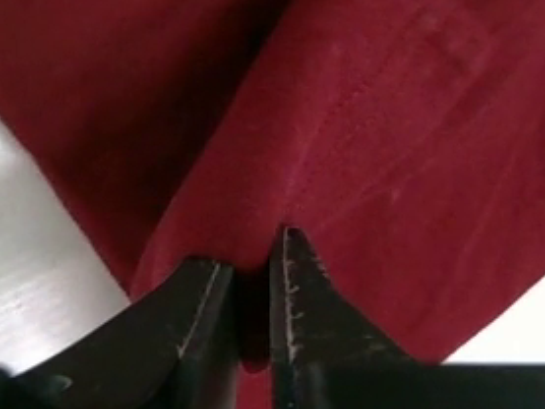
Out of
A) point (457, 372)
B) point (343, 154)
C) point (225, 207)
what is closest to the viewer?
point (457, 372)

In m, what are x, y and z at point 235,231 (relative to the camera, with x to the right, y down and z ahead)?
(-0.007, 0.005, 0.138)

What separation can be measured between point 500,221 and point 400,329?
0.058 metres

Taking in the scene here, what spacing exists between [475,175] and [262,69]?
0.114 metres

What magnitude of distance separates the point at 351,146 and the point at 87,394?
15.4cm

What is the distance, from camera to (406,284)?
0.868ft

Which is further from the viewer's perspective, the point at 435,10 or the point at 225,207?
the point at 435,10

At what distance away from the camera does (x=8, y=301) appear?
206mm

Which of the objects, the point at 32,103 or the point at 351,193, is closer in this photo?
the point at 32,103

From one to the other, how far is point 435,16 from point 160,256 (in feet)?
0.388

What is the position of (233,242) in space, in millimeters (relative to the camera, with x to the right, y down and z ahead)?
(-7, 7, 136)

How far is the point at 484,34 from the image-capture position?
0.233m

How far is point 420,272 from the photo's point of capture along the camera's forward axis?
0.267 m

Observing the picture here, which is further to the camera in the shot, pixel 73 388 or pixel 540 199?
pixel 540 199

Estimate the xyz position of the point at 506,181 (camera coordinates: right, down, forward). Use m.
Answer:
(0.086, -0.008, 0.282)

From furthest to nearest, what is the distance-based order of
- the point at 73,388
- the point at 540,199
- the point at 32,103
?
the point at 540,199
the point at 32,103
the point at 73,388

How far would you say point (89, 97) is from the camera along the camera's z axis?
19.1 cm

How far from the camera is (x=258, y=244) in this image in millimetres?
137

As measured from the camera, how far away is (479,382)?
0.035m

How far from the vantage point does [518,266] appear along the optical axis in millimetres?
305

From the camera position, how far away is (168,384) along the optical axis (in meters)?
0.080

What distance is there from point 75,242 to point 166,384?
5.43 inches
